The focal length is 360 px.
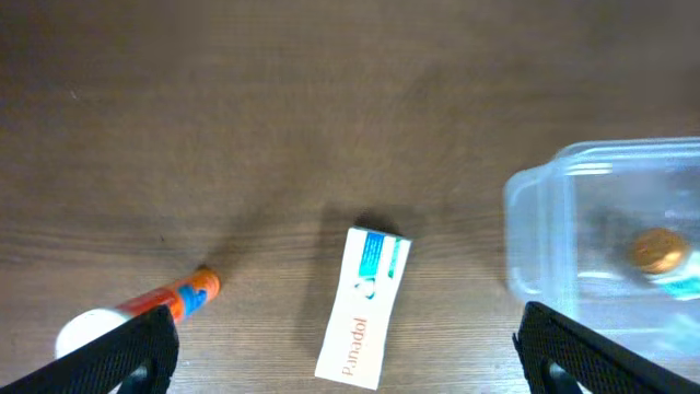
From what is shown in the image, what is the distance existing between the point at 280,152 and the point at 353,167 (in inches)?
2.58

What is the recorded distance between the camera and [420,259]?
31.0cm

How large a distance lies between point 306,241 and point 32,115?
10.49 inches

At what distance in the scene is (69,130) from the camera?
0.309 m

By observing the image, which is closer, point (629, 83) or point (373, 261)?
point (373, 261)

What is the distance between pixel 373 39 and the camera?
12.47 inches

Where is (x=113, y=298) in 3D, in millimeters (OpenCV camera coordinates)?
(-206, 87, 304)

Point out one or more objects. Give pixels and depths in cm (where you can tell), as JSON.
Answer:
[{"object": "tube", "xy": [165, 301]}, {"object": "box", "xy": [366, 306], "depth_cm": 27.6}]

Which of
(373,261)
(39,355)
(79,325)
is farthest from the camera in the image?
(39,355)

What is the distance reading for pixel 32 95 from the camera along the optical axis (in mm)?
310

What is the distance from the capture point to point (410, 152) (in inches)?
12.32

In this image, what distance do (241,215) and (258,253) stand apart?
0.037 m

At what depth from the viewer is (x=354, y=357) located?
276 mm

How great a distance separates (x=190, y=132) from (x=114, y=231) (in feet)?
0.355

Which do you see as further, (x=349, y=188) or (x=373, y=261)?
(x=349, y=188)

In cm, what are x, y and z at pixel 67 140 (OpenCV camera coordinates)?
(-25.0, -5.0, 30.9)

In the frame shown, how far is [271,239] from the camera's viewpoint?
1.011ft

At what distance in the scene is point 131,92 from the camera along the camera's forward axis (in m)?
0.312
